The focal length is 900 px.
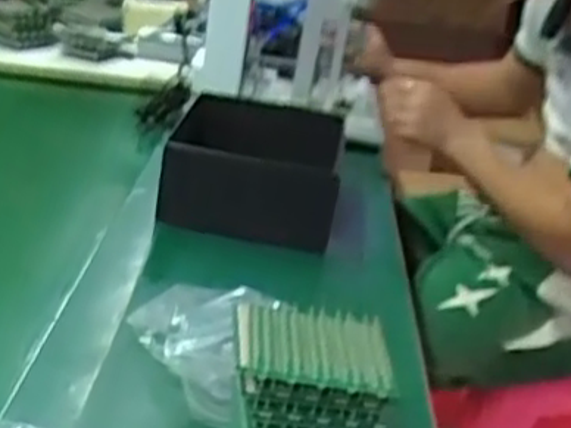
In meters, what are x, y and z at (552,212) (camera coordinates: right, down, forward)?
(0.345, -0.003, 1.278)

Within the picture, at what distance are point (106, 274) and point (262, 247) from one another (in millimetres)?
238

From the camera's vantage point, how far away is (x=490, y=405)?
4.734ft

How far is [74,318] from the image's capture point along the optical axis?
68.8 cm

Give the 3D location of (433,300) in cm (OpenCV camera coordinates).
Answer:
(20.4, 12.3, 134.7)

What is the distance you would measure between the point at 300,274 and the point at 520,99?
0.848 metres

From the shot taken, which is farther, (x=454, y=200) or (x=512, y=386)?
(x=454, y=200)

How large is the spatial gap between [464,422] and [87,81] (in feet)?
2.666

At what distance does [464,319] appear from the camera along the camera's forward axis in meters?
1.361

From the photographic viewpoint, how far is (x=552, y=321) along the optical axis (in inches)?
53.91

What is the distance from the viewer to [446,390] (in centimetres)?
139.8

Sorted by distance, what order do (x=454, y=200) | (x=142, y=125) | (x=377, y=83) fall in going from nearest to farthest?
1. (x=142, y=125)
2. (x=377, y=83)
3. (x=454, y=200)

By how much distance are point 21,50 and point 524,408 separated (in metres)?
1.001

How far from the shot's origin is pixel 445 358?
136.7 cm

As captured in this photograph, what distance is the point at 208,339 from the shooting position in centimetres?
64.0

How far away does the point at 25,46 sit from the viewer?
1.531m

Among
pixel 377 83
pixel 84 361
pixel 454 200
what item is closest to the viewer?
pixel 84 361

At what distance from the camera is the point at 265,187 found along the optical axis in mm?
931

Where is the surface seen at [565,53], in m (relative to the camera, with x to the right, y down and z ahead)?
(0.408, -0.239, 1.438)

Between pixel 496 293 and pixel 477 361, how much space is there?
0.103m

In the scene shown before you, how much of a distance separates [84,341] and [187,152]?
277 millimetres

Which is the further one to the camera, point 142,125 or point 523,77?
point 523,77

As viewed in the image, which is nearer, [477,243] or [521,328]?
[521,328]
